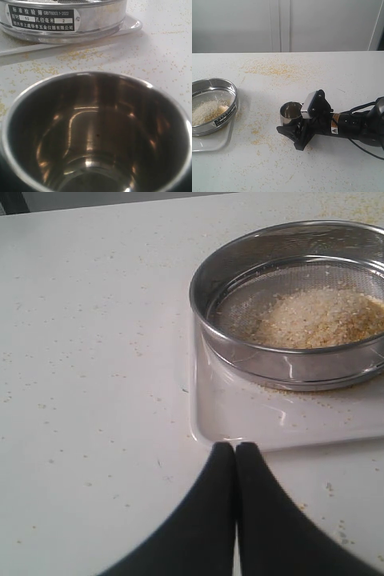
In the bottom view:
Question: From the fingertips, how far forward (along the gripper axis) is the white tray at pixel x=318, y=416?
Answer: Around 0.166 m.

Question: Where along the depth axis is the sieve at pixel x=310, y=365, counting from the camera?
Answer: Around 0.281 m.

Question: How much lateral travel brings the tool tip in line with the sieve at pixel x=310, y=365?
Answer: Right by 0.057 m.

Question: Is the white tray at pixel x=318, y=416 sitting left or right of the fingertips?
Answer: Right.

